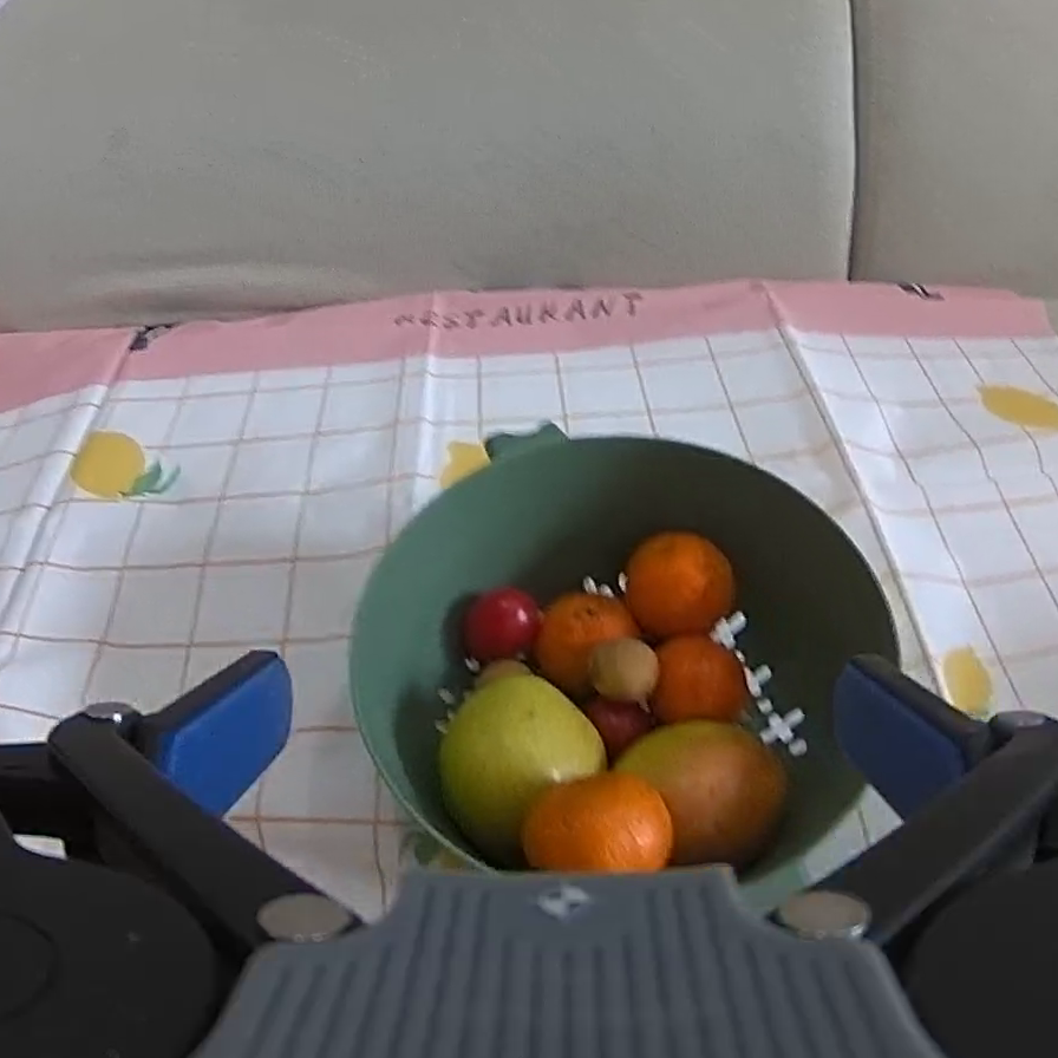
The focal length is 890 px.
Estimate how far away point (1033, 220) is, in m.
0.65
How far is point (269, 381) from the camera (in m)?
0.55
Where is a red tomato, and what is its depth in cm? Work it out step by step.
Pixel: (504, 619)
Edges: (462, 633), (540, 615)
Size in the image = √((540 − 462)² + (633 − 615)²) = 80 px
True size ≈ 3.4 cm
Depth = focal length × true size ÷ size in the image = 890 × 3.4 ÷ 80 = 37.8 cm
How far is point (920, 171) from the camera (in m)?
0.64
